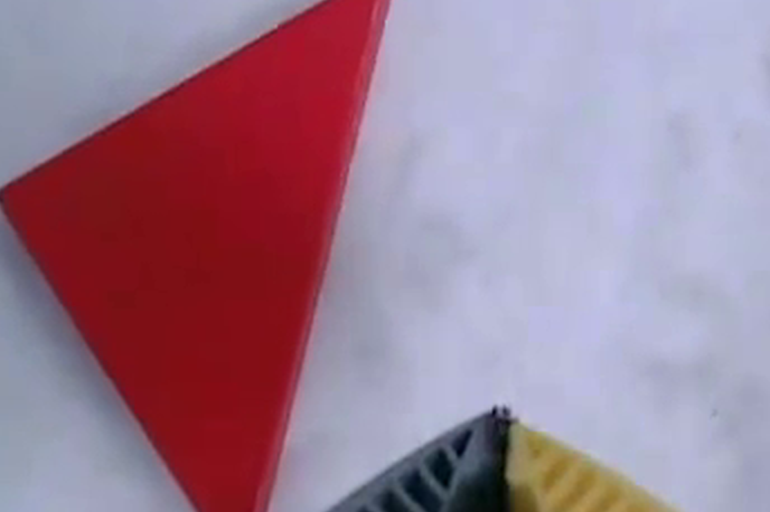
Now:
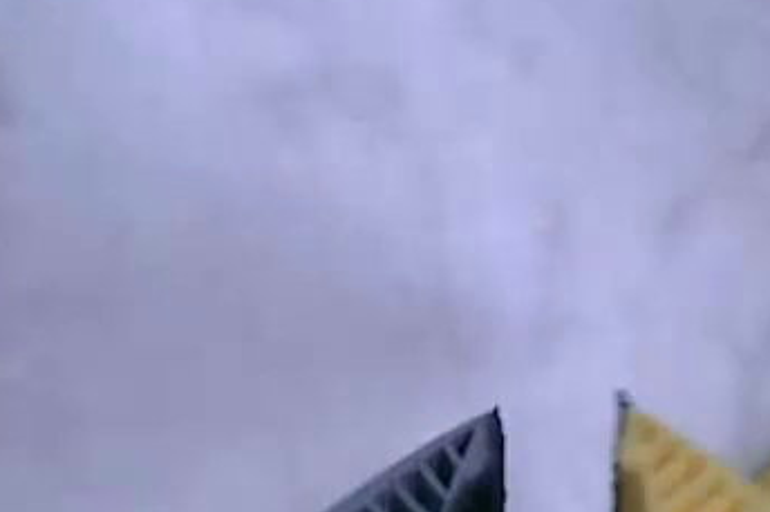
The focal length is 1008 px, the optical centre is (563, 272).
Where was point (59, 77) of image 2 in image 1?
[486, 263]
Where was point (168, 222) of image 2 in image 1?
[522, 411]
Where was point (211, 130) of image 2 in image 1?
[590, 350]
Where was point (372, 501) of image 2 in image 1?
on the gripper
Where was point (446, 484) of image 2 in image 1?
on the gripper
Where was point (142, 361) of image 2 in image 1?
out of view
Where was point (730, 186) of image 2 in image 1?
out of view
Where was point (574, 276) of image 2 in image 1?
out of view
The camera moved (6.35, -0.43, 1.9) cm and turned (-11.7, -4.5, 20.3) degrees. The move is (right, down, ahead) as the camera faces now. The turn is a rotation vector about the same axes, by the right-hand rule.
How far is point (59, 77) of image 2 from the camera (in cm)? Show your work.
In image 1: (486, 263)
Lens distortion: small
Without the rotation = (486, 263) rotated by (11.7, 4.5, -20.3) degrees = (528, 73)
Disparity in x = 528 - 59 = 469 px
Pixels from centre = 528 - 563 = -35 px
Depth = (focal length * move right - pixels from centre * move ahead) / disparity = (1008 * 6.35 - (-35) * 1.9) / 469 = (6400.8 - (-66.5)) / 469 = 6467.3 / 469 = 13.8 cm
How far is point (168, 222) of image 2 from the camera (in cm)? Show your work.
In image 1: (522, 411)
Lens distortion: small
Without the rotation = (522, 411) rotated by (11.7, 4.5, -20.3) degrees = (614, 200)
Disparity in x = 614 - 168 = 446 px
Pixels from centre = 614 - 563 = 51 px
Depth = (focal length * move right - pixels from centre * move ahead) / disparity = (1008 * 6.35 - 51 * 1.9) / 446 = (6400.8 - 96.9) / 446 = 6303.9 / 446 = 14.1 cm
